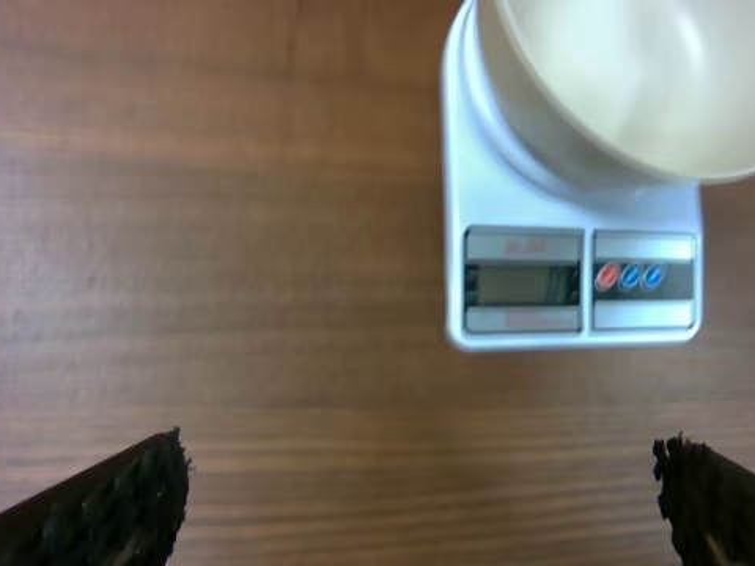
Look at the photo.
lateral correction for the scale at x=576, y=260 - Right 0.08m
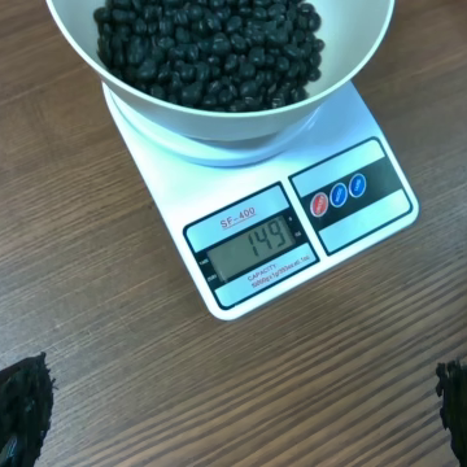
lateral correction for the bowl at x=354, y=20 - Right 0.05m
